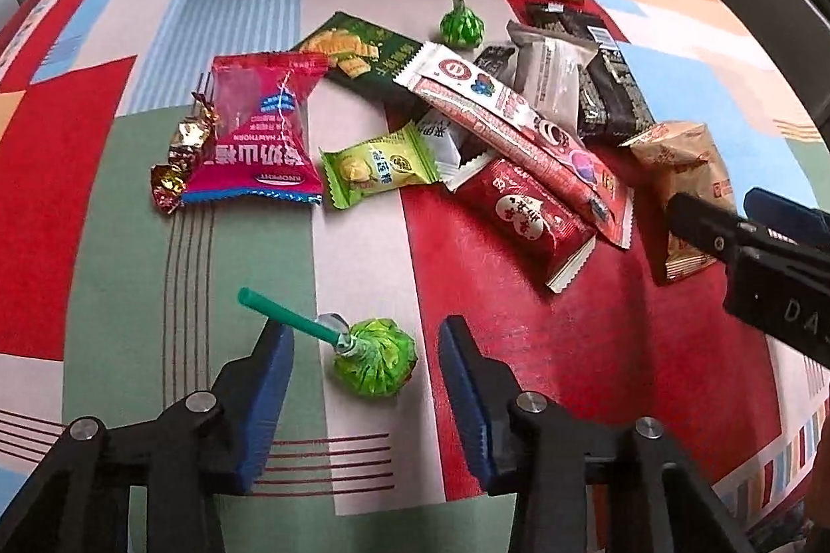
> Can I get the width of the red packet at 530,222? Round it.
1 inch
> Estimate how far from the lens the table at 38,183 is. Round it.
7 inches
